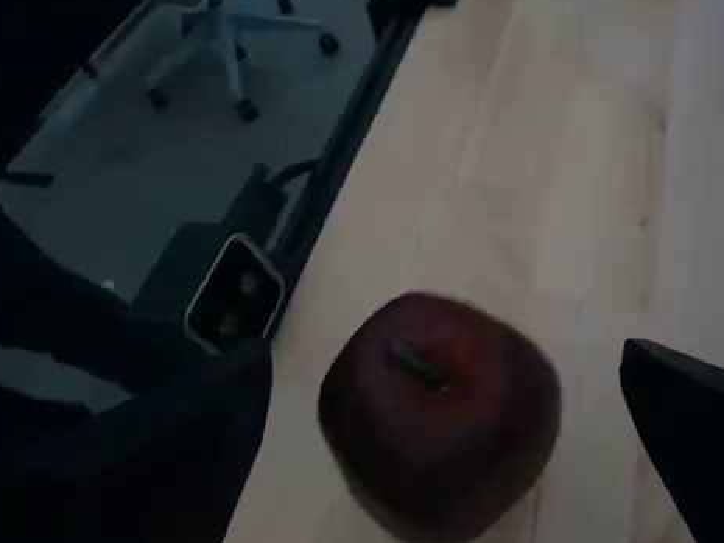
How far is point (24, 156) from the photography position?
1833mm

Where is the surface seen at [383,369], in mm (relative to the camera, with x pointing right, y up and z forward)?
(6, -25, 128)

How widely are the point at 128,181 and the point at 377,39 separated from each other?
58.23 inches

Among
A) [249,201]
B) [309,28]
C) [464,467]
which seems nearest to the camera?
[464,467]

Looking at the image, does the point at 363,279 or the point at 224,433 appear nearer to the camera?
the point at 224,433

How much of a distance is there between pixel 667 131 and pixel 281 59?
1733mm

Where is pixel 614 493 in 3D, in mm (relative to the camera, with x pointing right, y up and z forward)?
(83, -73, 159)

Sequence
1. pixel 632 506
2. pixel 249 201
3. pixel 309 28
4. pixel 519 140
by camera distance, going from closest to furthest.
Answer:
pixel 632 506 < pixel 249 201 < pixel 519 140 < pixel 309 28

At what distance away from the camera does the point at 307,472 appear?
191 millimetres

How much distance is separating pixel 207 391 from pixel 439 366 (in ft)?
0.204

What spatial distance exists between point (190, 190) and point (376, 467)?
4.980 ft

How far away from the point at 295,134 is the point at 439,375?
1.505 metres

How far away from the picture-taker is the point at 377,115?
11.29 inches

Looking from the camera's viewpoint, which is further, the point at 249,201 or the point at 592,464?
the point at 249,201

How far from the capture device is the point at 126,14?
216.1 cm

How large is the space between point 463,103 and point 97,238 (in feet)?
4.842

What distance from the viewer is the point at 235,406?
9.1 centimetres

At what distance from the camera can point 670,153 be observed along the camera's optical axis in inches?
8.76

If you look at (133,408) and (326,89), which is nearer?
(133,408)

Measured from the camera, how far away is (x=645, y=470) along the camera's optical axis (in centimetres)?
16.0

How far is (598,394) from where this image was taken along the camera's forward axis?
0.580 ft

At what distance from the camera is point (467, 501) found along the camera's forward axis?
0.379ft

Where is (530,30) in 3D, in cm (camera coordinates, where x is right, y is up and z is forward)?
(10.0, 14.3, 29.3)
